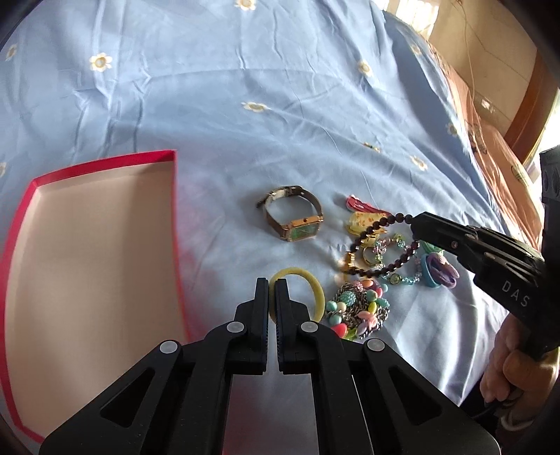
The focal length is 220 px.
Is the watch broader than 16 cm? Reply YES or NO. NO
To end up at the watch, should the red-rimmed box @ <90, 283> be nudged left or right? right
